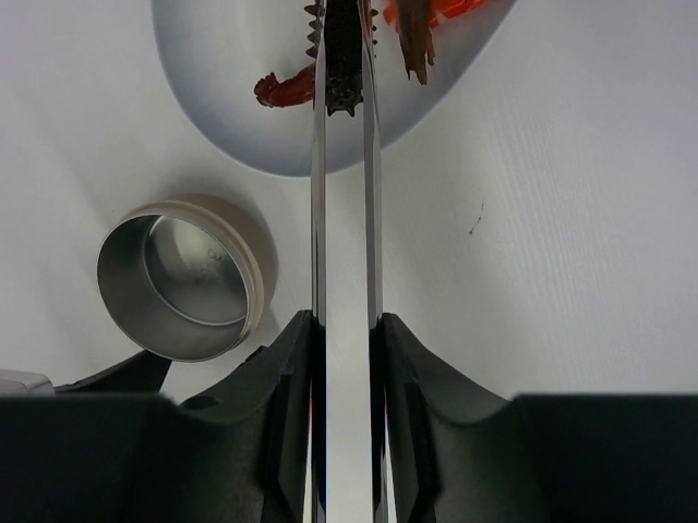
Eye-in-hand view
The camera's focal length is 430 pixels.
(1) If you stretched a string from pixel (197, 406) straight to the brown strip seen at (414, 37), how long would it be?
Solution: 22.7 cm
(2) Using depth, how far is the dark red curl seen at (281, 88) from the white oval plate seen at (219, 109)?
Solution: 4.4 cm
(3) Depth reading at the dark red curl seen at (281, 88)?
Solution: 25.4 cm
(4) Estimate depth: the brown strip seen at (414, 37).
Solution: 23.0 cm
